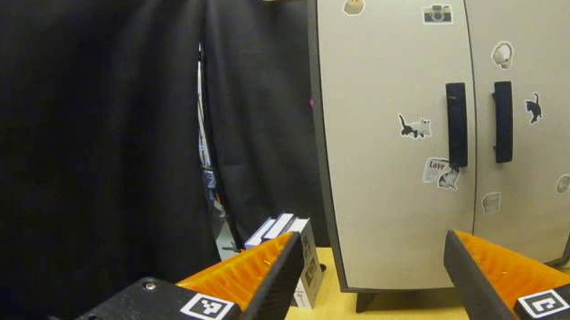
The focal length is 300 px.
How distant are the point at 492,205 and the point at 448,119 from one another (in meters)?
0.206

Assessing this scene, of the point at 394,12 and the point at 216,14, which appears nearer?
the point at 394,12

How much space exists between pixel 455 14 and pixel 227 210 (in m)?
0.854

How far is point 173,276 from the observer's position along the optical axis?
788mm

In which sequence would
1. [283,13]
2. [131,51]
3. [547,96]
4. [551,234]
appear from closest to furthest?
[547,96] < [551,234] < [131,51] < [283,13]

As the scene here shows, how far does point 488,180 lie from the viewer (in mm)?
402

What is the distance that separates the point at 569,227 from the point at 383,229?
1.319 feet

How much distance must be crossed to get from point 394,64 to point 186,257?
82.4cm

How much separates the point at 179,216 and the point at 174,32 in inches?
22.95

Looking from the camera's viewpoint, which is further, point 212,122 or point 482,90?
point 212,122

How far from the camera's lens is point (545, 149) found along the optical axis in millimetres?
351

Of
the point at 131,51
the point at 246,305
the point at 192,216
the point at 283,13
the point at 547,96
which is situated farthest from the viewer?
the point at 192,216

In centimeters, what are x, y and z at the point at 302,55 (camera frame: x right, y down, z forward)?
(3.9, -32.7, 75.8)

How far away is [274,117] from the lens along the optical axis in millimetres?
831

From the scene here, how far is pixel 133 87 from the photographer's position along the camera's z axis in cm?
64.5

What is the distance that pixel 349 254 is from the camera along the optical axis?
0.513m

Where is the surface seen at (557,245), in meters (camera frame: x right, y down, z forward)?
(0.531, 0.248, 0.381)

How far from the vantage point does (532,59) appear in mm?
312

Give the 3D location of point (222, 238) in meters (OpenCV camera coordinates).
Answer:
(-0.236, 0.315, 0.986)

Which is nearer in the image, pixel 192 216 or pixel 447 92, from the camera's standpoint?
pixel 447 92

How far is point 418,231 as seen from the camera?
1.513ft

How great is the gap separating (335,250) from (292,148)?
39.8cm

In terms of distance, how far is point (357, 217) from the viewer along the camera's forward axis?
0.487 meters
